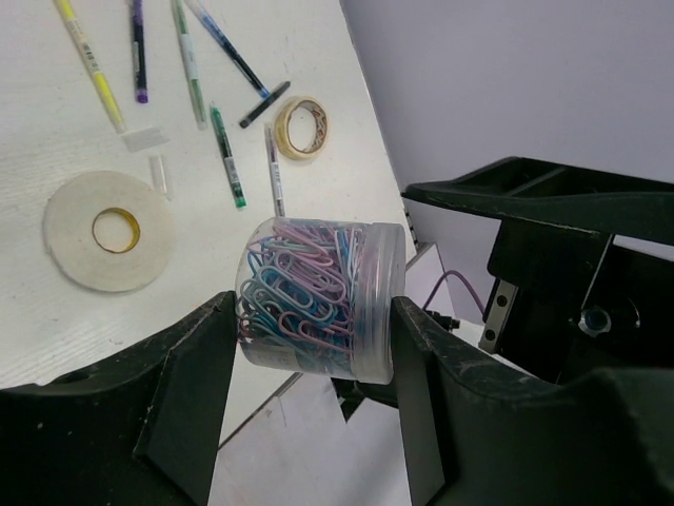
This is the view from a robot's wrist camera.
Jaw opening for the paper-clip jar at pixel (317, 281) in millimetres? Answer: Approx. 50 mm.
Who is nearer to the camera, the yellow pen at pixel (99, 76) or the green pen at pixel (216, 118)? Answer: The yellow pen.
